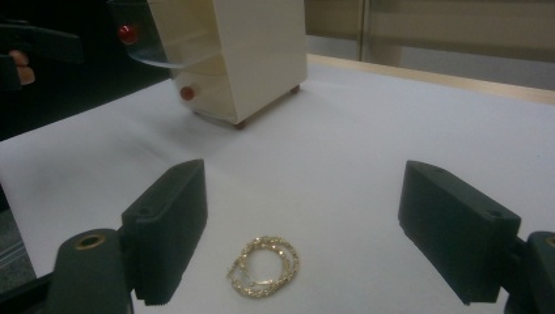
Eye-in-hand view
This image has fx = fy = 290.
Question: Has pixel (38,213) got more than 66 centimeters of space between it and the camera?
Answer: no

Question: how far between pixel (449,110) and pixel (342,140)
Roughly is fine. Reply in plain English.
Answer: The distance of pixel (449,110) from pixel (342,140) is about 16 centimeters.

Question: Who is nearer to the camera, pixel (483,72) or pixel (342,140)? Reply in plain English.
Answer: Of pixel (483,72) and pixel (342,140), the camera is closer to pixel (342,140).

